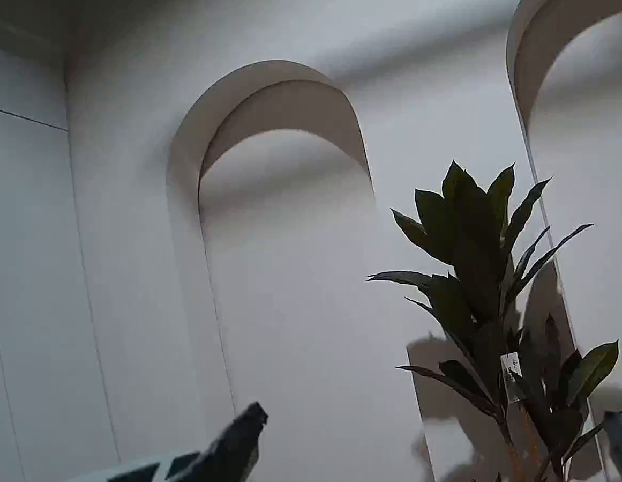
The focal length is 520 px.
### what depth is the spot at (305, 369) at
1.90 meters

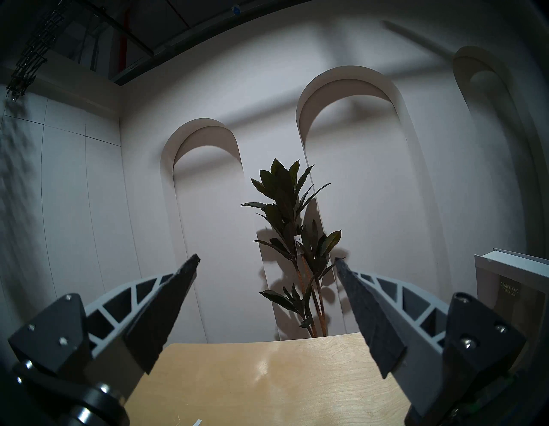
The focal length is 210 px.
### what depth is the spot at (255, 150) at
1.61 meters

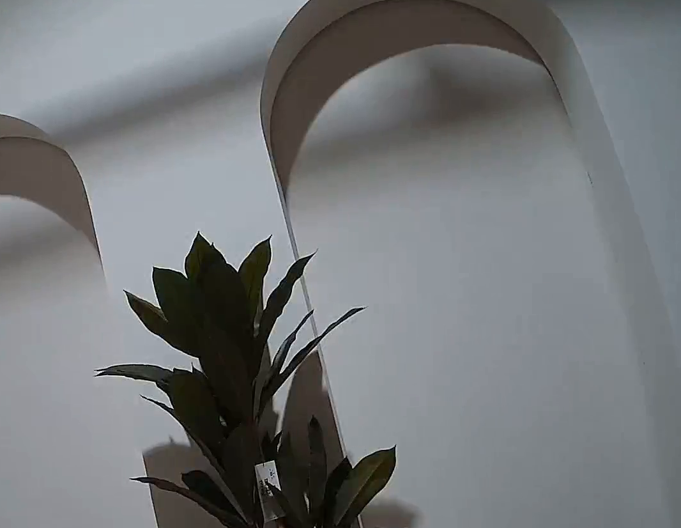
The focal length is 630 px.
### what depth is the spot at (20, 390) at
1.68 meters

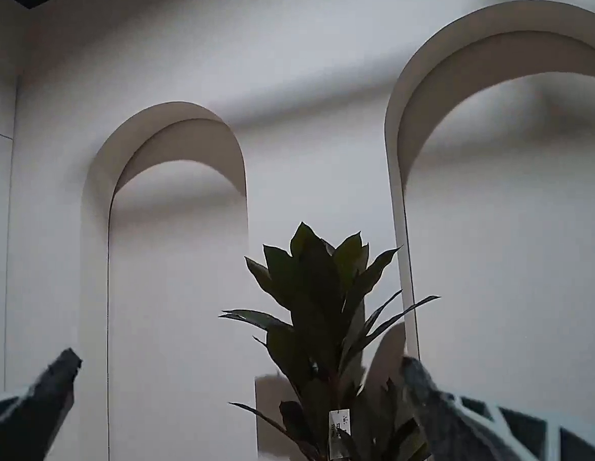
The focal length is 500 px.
### what depth is the spot at (475, 6) at
1.54 meters

